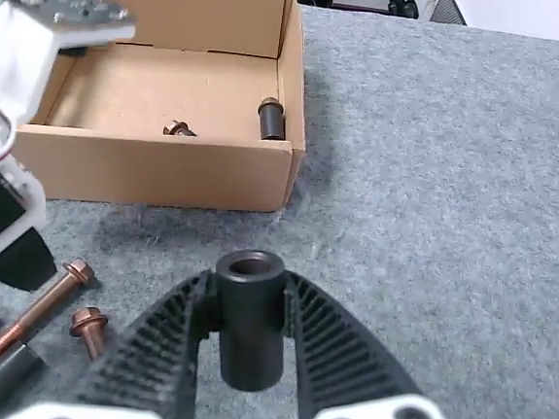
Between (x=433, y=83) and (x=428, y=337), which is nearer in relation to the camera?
(x=428, y=337)

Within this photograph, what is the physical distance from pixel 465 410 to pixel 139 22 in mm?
362

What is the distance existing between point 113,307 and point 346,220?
6.12 inches

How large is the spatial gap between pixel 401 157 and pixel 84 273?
230 millimetres

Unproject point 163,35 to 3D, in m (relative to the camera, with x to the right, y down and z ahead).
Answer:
(-0.097, -0.146, 0.369)

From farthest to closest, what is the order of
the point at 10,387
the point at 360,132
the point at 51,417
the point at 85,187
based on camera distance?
1. the point at 360,132
2. the point at 85,187
3. the point at 10,387
4. the point at 51,417

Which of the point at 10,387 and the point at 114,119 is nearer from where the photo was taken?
the point at 10,387

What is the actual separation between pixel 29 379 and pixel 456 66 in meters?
0.388

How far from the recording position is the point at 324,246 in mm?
286

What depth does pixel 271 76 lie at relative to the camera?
36.2 centimetres

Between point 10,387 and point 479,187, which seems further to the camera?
point 479,187

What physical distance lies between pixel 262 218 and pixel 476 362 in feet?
0.499

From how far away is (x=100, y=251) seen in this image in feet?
0.894

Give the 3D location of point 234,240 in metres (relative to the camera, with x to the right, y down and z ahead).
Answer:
(-0.029, 0.020, 0.283)

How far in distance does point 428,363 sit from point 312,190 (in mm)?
131

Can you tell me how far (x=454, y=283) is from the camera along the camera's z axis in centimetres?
27.9

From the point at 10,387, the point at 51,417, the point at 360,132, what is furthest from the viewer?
the point at 360,132

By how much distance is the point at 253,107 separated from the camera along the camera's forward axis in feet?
1.119

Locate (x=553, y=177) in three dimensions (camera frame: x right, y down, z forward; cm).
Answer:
(20.1, -2.4, 32.8)

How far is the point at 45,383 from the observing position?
0.758 ft

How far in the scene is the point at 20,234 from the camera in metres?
0.173

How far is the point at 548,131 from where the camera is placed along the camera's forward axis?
13.82 inches

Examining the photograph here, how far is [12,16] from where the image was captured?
0.497 ft
